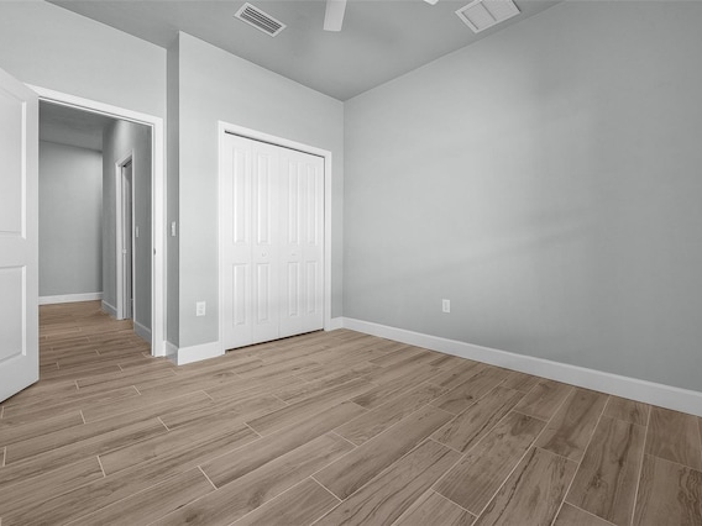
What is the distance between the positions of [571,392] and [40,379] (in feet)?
11.9

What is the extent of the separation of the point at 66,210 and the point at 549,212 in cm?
753

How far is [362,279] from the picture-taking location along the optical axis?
3.87 metres

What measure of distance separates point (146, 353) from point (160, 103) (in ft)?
7.17

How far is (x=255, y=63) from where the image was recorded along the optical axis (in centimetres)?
324

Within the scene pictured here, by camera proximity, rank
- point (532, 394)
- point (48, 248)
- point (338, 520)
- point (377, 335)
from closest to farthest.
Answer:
point (338, 520) → point (532, 394) → point (377, 335) → point (48, 248)

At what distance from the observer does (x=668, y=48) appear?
197cm

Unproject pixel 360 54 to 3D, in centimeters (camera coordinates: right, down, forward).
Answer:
(9, -185, 305)

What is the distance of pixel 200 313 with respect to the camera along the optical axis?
297 cm

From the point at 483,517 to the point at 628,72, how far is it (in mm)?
2609

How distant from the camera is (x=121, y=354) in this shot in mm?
3068

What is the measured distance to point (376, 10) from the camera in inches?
97.8

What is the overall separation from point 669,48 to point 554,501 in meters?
2.52

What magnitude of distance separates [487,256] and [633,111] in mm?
1294

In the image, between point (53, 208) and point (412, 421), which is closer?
point (412, 421)

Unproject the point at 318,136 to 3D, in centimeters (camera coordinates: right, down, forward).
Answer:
(-36, -140, 380)

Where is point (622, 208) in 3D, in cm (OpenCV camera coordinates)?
(172, -35, 212)

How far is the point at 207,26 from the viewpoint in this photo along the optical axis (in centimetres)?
272

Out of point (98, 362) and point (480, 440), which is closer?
point (480, 440)

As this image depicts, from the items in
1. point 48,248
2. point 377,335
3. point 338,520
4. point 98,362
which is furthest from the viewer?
point 48,248

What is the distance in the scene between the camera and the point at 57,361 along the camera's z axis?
2884 millimetres

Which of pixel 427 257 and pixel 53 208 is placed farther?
pixel 53 208

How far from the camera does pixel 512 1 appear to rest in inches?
91.7
